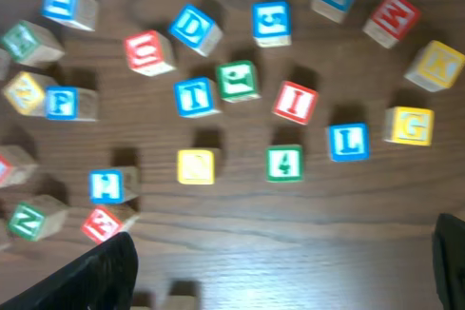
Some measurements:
Operator: If a level laser beam moves downward across the image from its top, which of the yellow block near (196, 159) or the cube near (196, 29) does it cross first?
Robot: The cube
Operator: If someone said the camera shows the yellow block near (196, 159) on the gripper's left, would you disagree or agree?
Robot: Agree
